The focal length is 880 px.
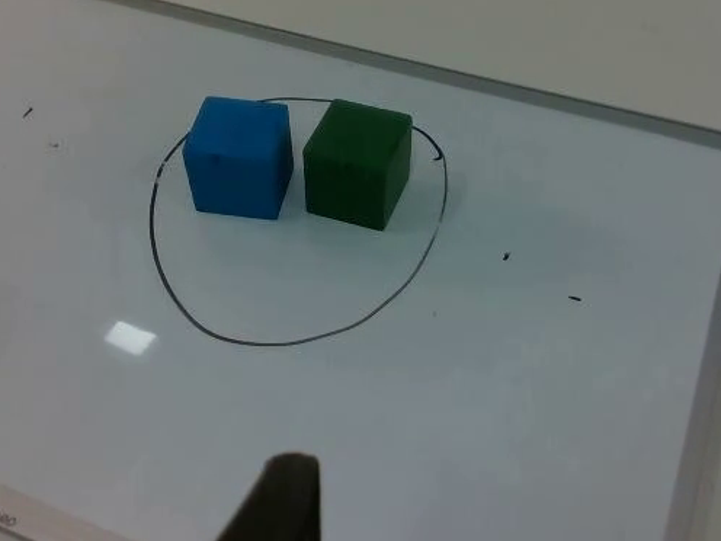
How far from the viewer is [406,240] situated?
512mm

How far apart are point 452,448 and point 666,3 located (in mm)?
429

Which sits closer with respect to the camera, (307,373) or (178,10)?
(307,373)

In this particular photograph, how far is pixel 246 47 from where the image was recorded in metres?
0.639

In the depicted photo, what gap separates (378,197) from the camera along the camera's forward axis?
19.42 inches

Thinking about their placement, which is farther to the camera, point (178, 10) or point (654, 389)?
point (178, 10)

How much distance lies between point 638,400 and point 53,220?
1.125ft

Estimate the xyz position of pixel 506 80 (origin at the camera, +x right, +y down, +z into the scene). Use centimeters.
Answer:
(10.1, -13.1, 61.5)

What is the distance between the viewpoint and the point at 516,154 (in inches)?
22.08

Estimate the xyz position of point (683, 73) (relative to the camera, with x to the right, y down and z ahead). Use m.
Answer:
(0.224, -0.137, 0.620)

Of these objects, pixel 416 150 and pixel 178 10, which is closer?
pixel 416 150

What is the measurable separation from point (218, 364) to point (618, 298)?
8.53 inches

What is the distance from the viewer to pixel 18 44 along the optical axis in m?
0.644

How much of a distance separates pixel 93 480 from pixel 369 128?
9.26 inches

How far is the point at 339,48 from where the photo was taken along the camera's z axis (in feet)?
2.088

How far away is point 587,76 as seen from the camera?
62.0cm

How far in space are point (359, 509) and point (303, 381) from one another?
7.5cm

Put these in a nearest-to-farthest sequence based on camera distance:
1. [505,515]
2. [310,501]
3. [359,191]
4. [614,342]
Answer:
[310,501] → [505,515] → [614,342] → [359,191]

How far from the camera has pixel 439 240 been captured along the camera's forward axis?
1.678 feet

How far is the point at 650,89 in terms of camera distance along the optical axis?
610mm

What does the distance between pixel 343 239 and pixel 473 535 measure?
191mm

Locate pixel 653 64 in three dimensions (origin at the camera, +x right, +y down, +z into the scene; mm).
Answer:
(205, -144, 627)

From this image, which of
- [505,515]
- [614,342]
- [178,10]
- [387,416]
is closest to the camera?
[505,515]
